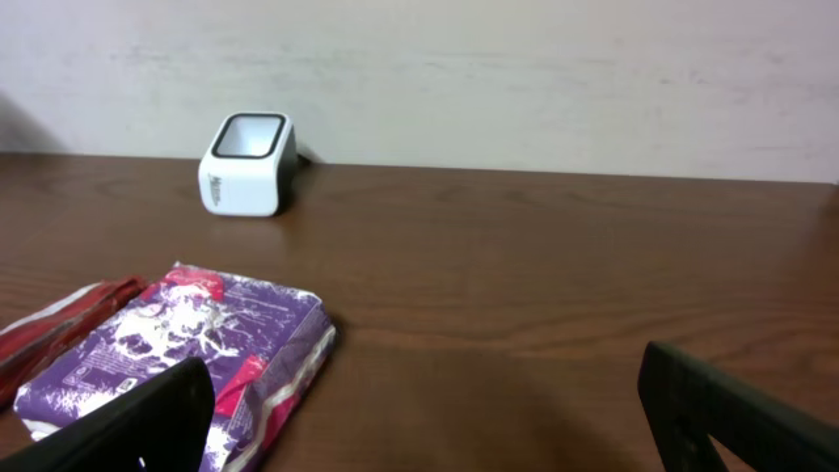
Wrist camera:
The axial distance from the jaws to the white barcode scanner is 38 centimetres.
